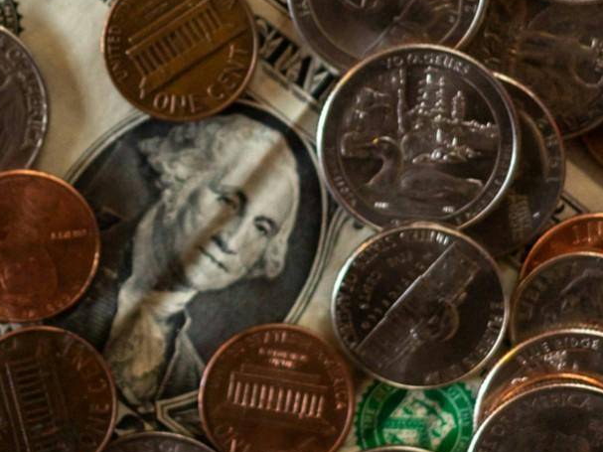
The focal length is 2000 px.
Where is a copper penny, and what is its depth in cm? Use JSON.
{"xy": [39, 404], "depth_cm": 24.4}
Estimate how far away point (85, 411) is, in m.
0.245
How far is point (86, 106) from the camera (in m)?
0.248
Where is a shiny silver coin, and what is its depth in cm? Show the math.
Position in the image: (418, 138)
Endpoints: (319, 140), (518, 134)
Apparent size = √((518 - 319)² + (140 - 134)²) = 199 px
Actual size ≈ 2.4 cm
Distance = focal length · actual size / apparent size = 2000 · 2.4 / 199 = 24.1 cm
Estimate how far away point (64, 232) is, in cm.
24.5
